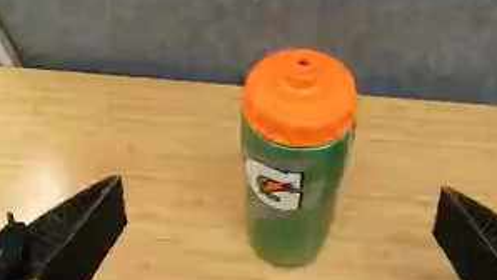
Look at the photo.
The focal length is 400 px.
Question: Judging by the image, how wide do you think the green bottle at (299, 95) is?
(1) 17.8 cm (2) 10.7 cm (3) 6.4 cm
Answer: (3)

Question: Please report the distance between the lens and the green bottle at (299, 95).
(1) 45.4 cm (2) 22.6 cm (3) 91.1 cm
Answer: (2)

